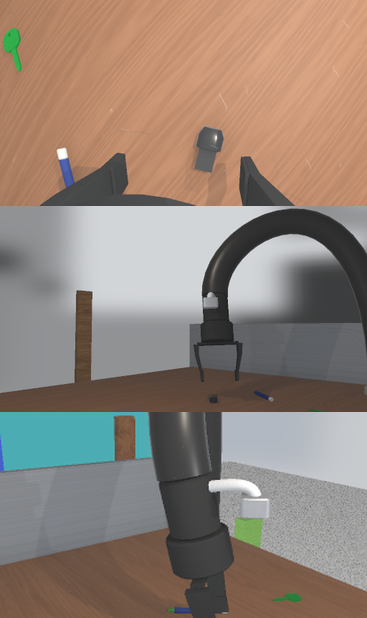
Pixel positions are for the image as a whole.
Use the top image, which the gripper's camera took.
* **the key offset left or right of the fingertips:** Left: 197 millimeters.
* **the plug offset left or right of the fingertips:** Right: 17 millimeters.
* **the plug distance along gripper axis:** 34 millimeters.
* **TCP to the key along tool axis:** 75 millimeters.
